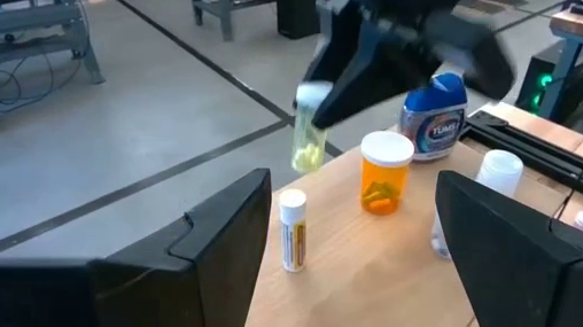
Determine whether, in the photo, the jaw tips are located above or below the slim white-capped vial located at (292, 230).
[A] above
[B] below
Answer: A
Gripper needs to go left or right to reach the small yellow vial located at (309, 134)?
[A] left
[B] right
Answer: A
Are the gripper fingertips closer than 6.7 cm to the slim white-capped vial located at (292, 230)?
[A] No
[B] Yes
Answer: A
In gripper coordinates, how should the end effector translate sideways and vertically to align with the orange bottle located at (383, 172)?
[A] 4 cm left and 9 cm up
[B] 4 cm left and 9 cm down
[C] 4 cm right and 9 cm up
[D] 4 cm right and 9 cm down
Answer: D
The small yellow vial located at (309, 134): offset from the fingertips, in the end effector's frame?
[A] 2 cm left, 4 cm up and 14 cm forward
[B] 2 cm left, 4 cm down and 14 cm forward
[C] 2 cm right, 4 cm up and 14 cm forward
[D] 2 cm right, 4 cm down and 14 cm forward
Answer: B
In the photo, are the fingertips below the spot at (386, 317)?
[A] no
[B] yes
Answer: A
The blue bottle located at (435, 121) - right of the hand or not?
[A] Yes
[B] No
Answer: A
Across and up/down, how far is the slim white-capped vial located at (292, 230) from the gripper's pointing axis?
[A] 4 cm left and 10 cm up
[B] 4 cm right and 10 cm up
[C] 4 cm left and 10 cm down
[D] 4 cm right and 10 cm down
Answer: C
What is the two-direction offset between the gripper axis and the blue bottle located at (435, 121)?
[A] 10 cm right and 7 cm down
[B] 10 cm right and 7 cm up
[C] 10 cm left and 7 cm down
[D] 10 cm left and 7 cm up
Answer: A
